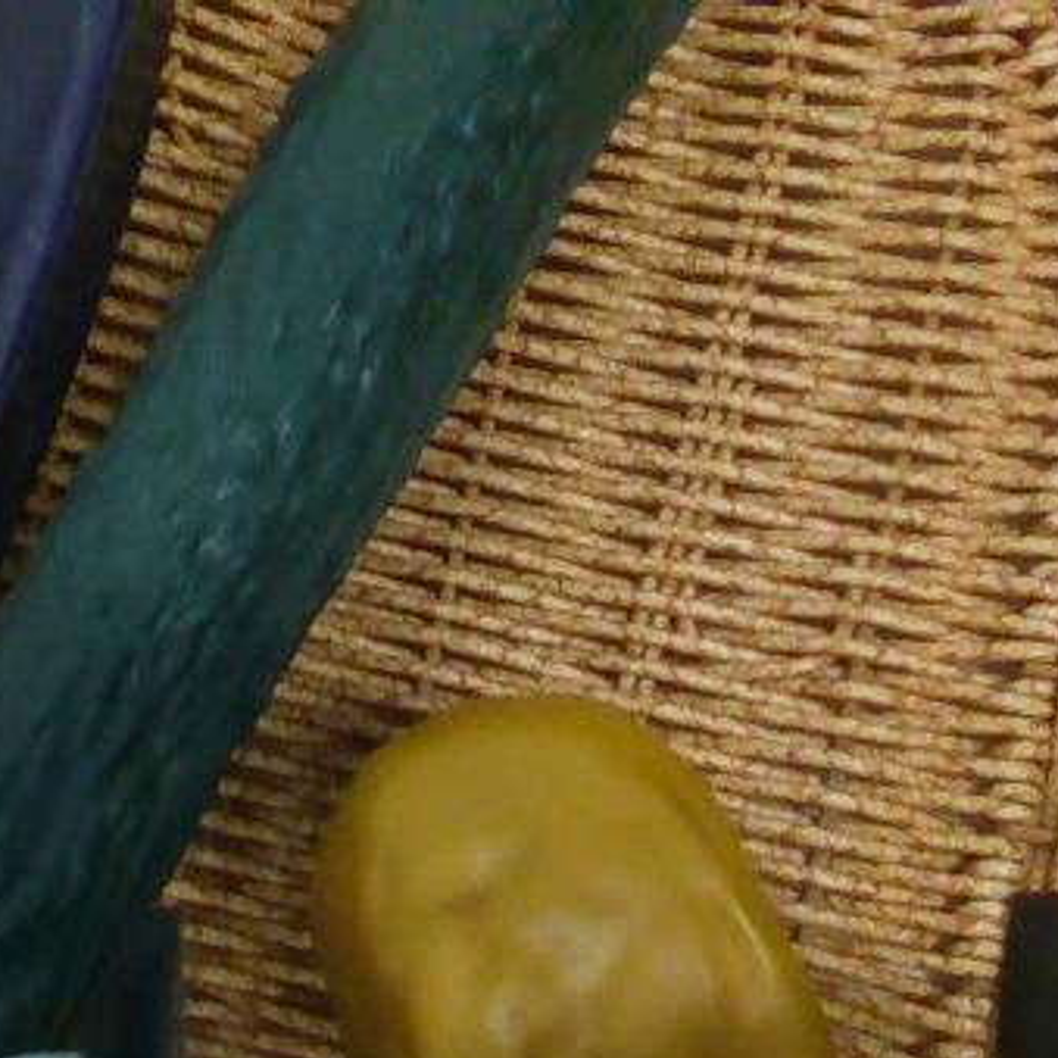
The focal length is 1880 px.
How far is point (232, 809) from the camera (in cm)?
27.5
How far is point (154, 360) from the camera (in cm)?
24.3
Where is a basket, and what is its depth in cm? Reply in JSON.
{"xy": [856, 466], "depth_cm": 27.0}
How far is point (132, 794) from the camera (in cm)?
22.2
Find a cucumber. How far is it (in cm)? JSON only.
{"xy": [32, 819], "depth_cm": 21.7}
